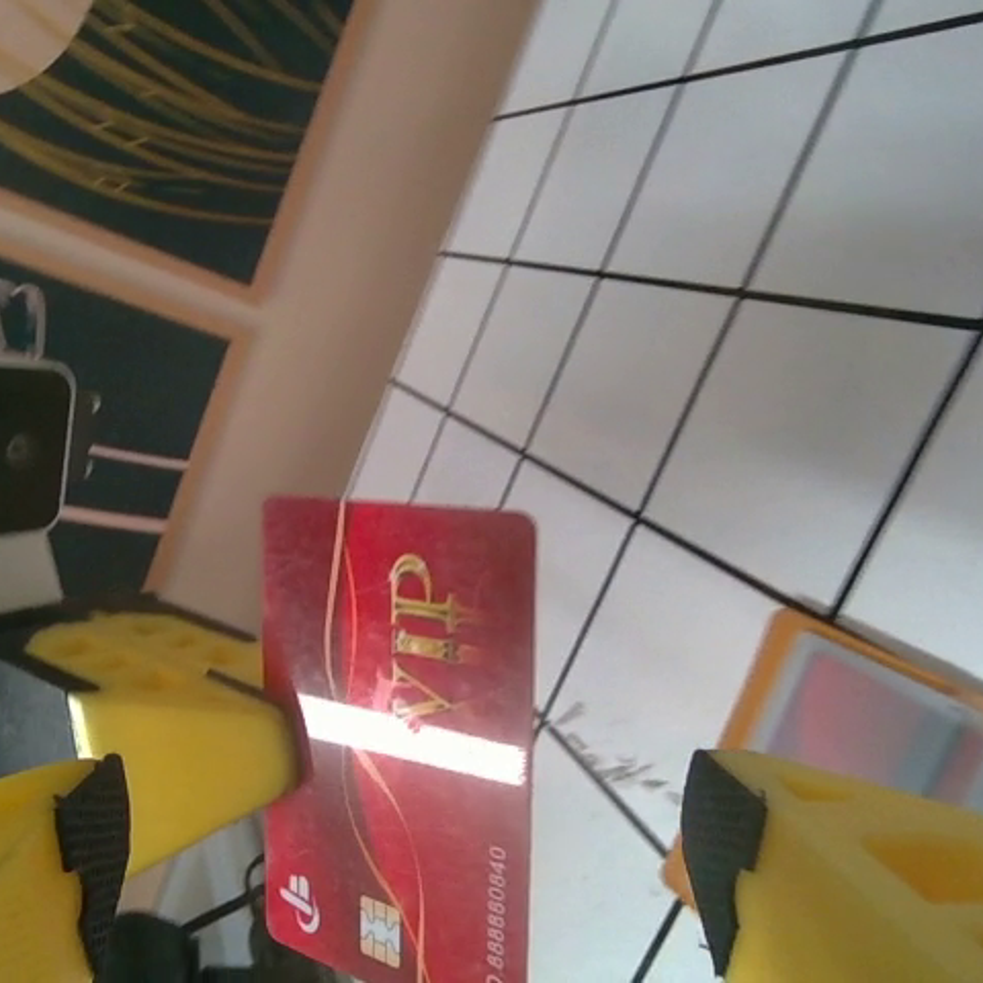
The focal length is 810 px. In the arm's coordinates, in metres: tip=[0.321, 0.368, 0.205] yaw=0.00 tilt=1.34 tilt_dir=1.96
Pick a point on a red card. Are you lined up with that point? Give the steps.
Red card: at (398, 738)
Spot straight below the gripper: right of the image
Error right in the image ~ -0.029 m
Error up in the image ~ 0.020 m
Image right, in the arm's axes = (cos(yaw), sin(yaw)) = (cos(0.00), sin(0.00)) = (1.000, 0.000)
Image up, in the arm's axes = (-sin(yaw), cos(yaw)) = (0.000, 1.000)
Move = error right * image right + error up * image up = -0.029 * (1.000, 0.000) + 0.020 * (0.000, 1.000) = (-0.029, 0.020) m
New position = tip + move = (0.321, 0.368) + (-0.029, 0.020) = (0.292, 0.388) m
Length of the move = sqrt((-0.029)**2 + 0.020**2) = 0.035 m
Lined up (within 0.02 m)? 0.035 >= 0.02, so no
